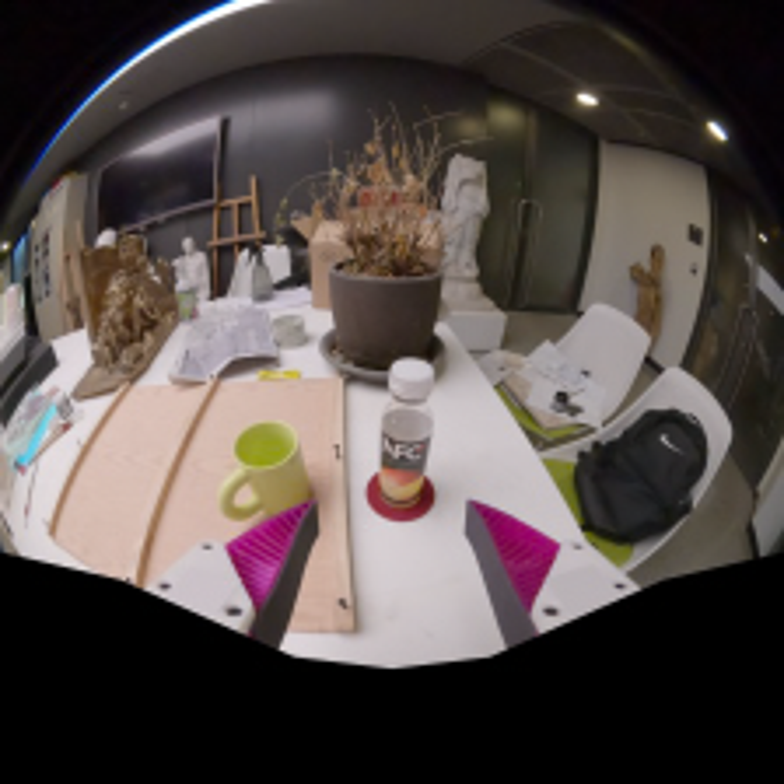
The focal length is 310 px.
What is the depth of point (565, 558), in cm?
8.3
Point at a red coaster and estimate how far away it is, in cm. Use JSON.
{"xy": [425, 502], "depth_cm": 37.0}
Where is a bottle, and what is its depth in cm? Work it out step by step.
Pixel: (407, 421)
Edge pixels: (382, 432), (427, 435)
Size in pixels = √((427 - 382)² + (435 - 432)²) = 45 px
Real size ≈ 4.4 cm
Distance from the camera = focal length · real size / size in pixels = 310 · 4.4 / 45 = 30.3 cm
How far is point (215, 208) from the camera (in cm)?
180.1
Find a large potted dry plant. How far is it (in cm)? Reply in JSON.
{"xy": [386, 299], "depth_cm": 50.6}
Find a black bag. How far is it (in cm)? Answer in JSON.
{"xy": [635, 484], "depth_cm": 56.6}
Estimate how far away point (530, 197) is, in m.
2.431
